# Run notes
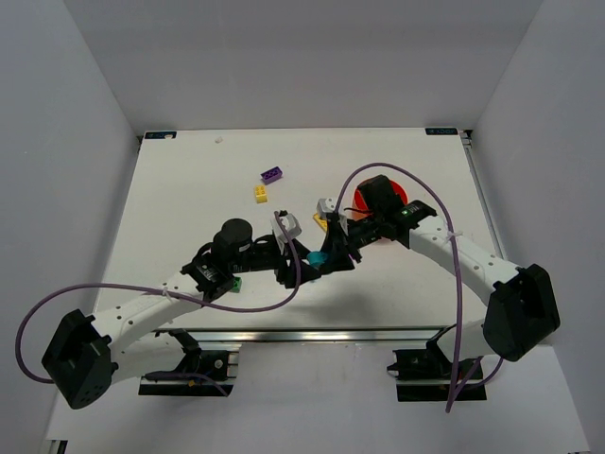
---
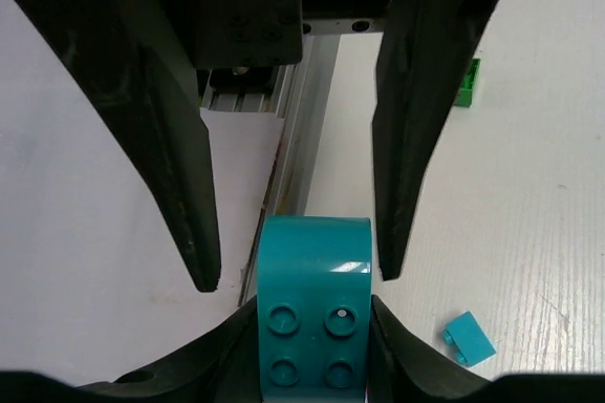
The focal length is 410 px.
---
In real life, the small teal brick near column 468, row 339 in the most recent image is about 32 millimetres long.
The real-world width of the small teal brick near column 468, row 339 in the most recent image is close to 22 millimetres.
